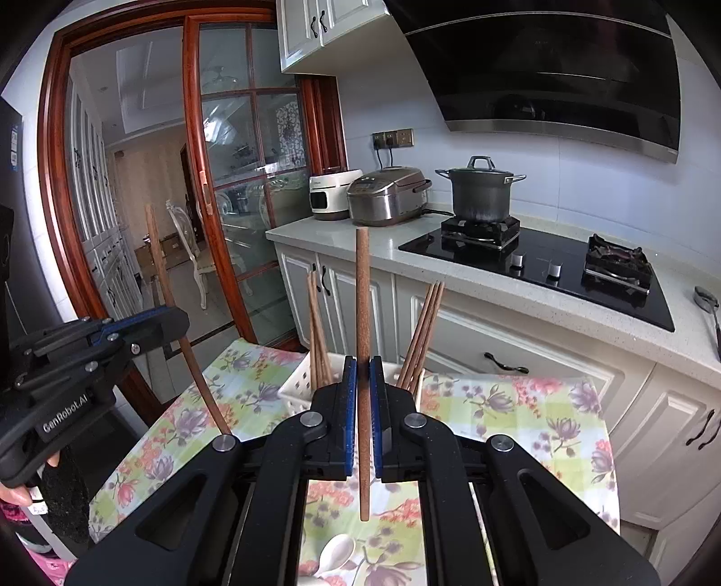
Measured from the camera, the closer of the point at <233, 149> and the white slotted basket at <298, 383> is the white slotted basket at <298, 383>.
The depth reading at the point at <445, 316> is 72.2 centimetres.
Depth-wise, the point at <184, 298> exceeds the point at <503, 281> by 220.5 centimetres.
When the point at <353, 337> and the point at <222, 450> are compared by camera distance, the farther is the point at <353, 337>.
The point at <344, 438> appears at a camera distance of 7.4 centimetres.
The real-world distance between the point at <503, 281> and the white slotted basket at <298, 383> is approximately 48.8 centimetres.
